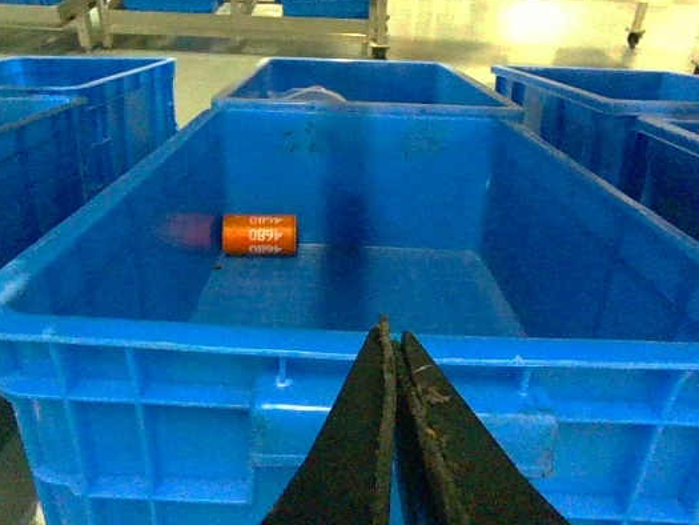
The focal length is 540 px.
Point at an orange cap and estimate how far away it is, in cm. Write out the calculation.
Location: (252, 235)
Endpoints: (223, 235), (296, 235)
Size in pixels = 296 - 223 = 73 px
True size ≈ 7.8 cm
Distance = focal length * true size / size in pixels = 540 * 7.8 / 73 = 57.7 cm
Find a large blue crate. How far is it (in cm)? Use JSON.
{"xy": [583, 324], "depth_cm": 35.9}
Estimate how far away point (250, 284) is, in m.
0.54
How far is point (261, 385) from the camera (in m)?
0.18
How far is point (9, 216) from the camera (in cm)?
46.8
